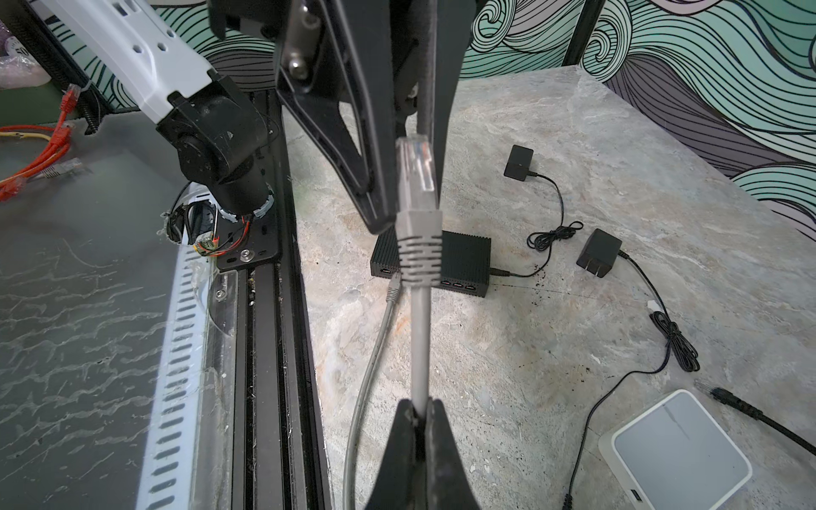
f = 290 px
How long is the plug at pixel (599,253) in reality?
About 5.4 cm.
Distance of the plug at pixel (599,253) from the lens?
About 35.9 cm.
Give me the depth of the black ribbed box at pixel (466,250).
About 34.9 cm.
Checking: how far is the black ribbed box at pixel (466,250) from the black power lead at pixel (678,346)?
About 24.6 cm.
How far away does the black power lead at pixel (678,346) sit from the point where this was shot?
About 31.0 cm.
